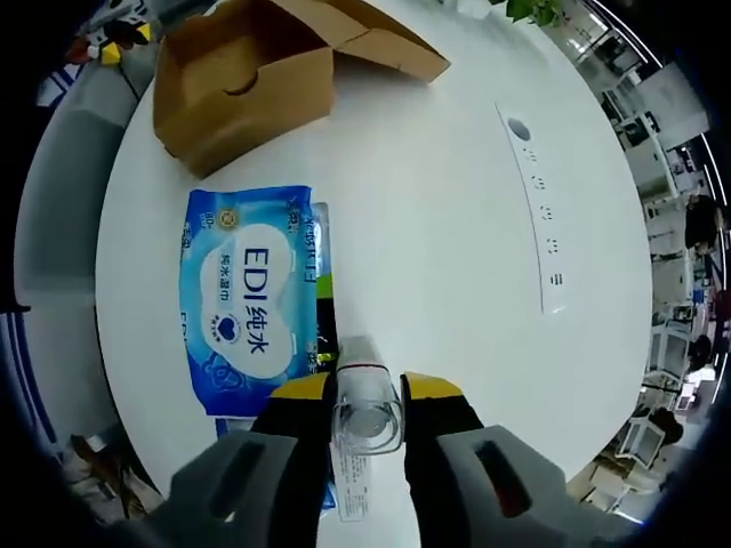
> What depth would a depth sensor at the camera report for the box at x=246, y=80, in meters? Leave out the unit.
0.119
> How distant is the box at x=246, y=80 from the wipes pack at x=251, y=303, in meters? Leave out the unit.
0.168
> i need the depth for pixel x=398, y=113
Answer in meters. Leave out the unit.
0.228
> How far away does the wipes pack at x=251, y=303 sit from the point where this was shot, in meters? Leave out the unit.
0.155
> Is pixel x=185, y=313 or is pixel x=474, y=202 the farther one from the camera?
pixel x=474, y=202
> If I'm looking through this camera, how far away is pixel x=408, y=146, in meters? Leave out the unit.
0.224
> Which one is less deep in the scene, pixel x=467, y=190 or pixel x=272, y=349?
pixel x=272, y=349
